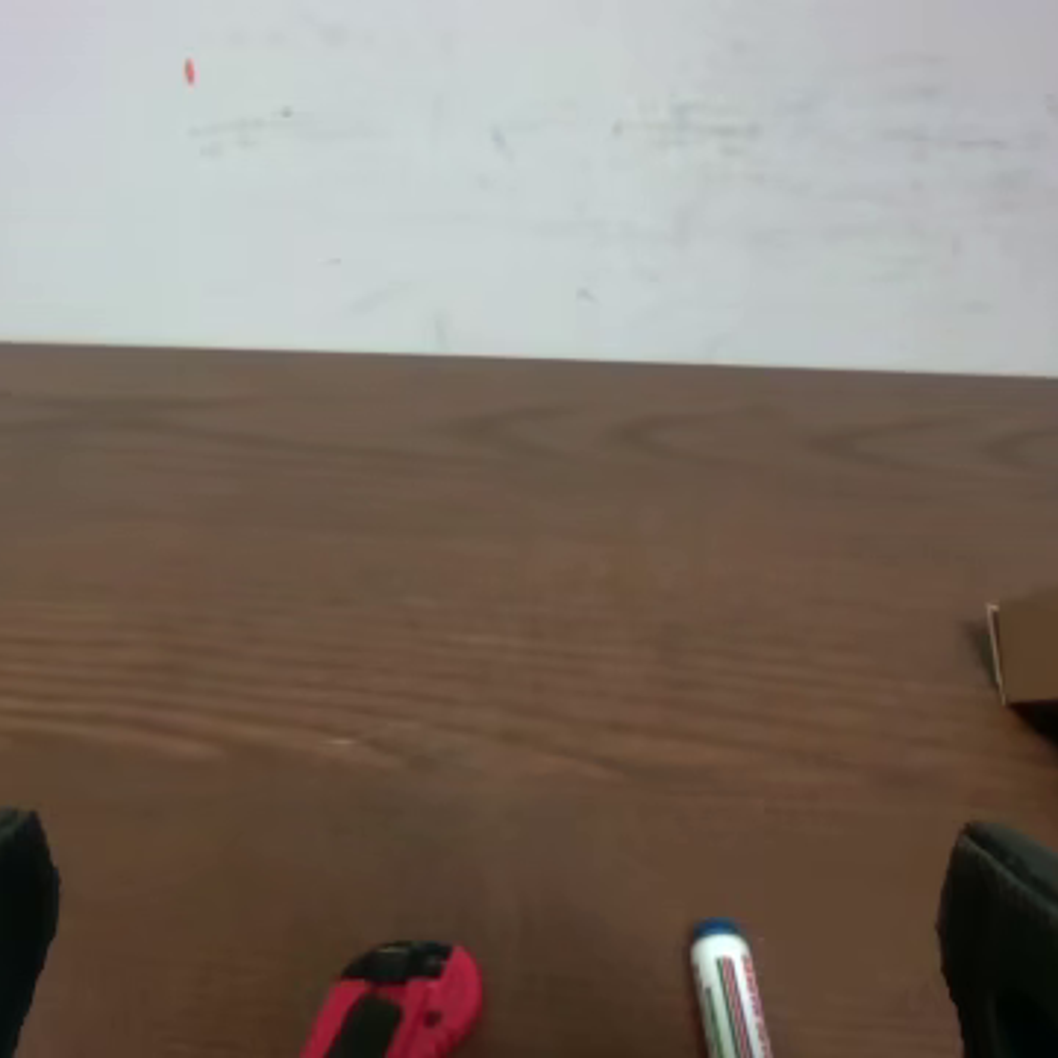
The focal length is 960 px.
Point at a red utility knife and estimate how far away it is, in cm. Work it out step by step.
Position in the image: (401, 1012)
Edge pixels: (327, 999), (480, 999)
Span in pixels = 480 - 327 = 153 px
Actual span ≈ 3.9 cm
Depth = focal length * actual span / span in pixels = 960 * 3.9 / 153 = 24.5 cm
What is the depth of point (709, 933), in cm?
25.9
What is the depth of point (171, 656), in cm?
36.9
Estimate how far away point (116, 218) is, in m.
0.567
